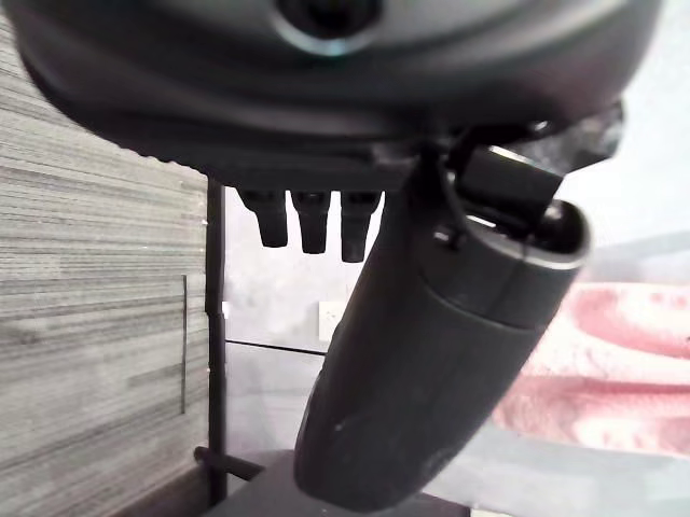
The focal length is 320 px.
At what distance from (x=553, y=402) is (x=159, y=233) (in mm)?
843

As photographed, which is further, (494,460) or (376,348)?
(494,460)

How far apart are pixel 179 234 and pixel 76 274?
0.235m

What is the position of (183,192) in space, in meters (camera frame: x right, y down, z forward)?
(-0.411, -0.203, 0.812)

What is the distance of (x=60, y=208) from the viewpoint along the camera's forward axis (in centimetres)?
59.1

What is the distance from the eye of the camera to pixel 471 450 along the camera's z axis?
0.575 meters

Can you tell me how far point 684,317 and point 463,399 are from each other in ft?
1.709

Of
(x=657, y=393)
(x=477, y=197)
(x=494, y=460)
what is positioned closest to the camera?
(x=477, y=197)

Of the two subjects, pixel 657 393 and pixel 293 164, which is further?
pixel 657 393

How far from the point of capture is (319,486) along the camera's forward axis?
0.086 meters

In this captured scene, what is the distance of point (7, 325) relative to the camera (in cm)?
52.3

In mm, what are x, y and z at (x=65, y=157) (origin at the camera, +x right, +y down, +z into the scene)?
(-526, -215, 596)

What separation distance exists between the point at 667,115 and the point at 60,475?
115.1 cm

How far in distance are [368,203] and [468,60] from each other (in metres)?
0.082

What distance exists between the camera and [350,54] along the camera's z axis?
4.1 cm

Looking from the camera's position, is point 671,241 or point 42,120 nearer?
point 671,241

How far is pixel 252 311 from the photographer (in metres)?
0.819

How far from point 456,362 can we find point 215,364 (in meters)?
0.928

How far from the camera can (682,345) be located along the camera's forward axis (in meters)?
0.394

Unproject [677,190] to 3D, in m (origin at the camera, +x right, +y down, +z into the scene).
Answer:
(0.462, -0.116, 0.443)

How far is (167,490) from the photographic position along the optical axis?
0.760m

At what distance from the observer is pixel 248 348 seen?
83.1 centimetres

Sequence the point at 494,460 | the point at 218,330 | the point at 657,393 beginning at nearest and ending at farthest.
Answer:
1. the point at 657,393
2. the point at 494,460
3. the point at 218,330
